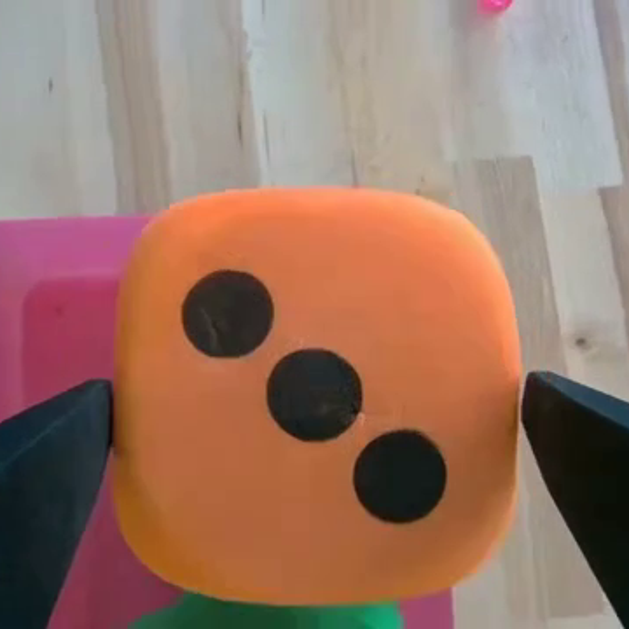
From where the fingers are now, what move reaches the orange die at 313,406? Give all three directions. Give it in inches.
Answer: 0.2 inches left, then 0.1 inches up, then 0.2 inches back
